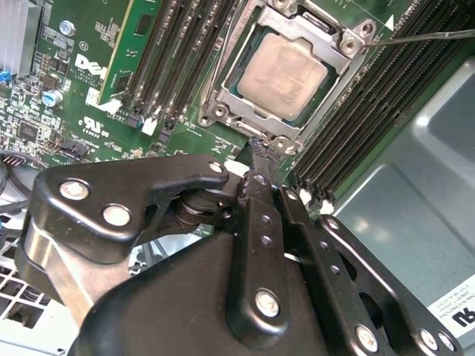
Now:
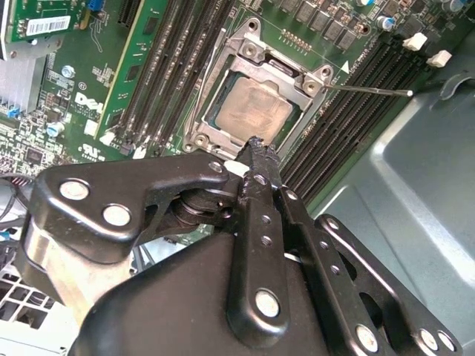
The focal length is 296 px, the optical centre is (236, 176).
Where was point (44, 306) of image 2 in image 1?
[40, 303]
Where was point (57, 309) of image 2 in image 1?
[54, 306]
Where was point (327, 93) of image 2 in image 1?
[367, 55]
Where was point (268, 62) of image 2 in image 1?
[301, 15]
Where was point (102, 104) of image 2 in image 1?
[107, 67]
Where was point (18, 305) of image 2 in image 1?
[10, 300]
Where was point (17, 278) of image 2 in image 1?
[10, 271]
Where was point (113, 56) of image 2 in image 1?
[120, 9]
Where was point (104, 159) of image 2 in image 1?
[108, 135]
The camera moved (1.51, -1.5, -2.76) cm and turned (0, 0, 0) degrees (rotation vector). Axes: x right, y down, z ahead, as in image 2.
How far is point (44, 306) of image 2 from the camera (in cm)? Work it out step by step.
Same point in image 1: (40, 303)
Lens distortion: small
With the camera's turn undone = (40, 303) rotated by (0, 0, 0) degrees = (40, 303)
Shift in x = 40 - 44 = -4 px, too small to triangulate
Depth by eye ≈ 23.6 cm
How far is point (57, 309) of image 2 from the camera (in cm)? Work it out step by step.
Same point in image 1: (54, 306)
Lens distortion: small
With the camera's turn undone = (54, 306) rotated by (0, 0, 0) degrees = (54, 306)
Shift in x = 54 - 57 = -3 px, too small to triangulate
Depth by eye ≈ 23.8 cm
